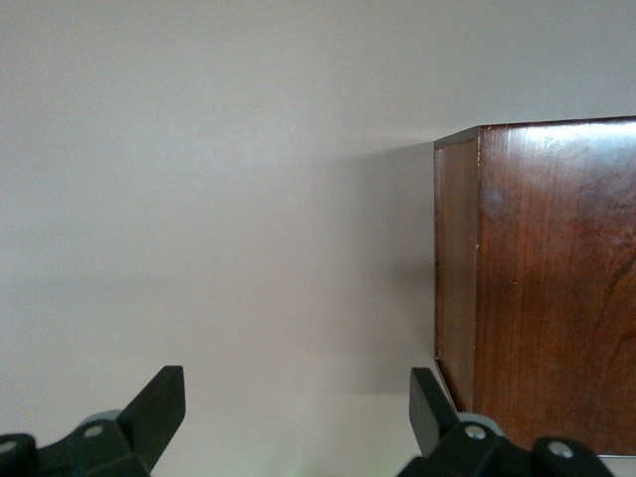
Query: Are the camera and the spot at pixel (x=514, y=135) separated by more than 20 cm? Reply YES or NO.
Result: YES
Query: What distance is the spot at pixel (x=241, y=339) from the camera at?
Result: around 64.3 cm
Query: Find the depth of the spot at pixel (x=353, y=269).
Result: around 60.4 cm
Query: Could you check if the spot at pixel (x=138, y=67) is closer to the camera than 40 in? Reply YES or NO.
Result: YES
